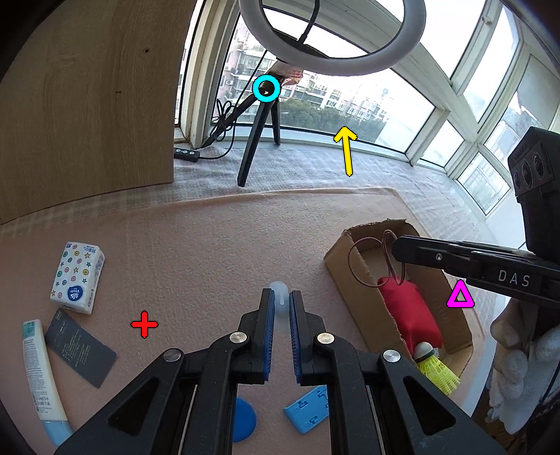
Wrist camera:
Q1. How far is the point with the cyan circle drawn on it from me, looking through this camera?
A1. approx. 31.9 centimetres

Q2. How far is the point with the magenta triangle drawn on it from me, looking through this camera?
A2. approx. 39.5 centimetres

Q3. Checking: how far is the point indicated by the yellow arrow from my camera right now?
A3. approx. 64.5 centimetres

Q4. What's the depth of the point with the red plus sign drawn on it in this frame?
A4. approx. 18.5 centimetres

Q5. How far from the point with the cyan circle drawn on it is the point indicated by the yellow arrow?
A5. approx. 41.9 centimetres

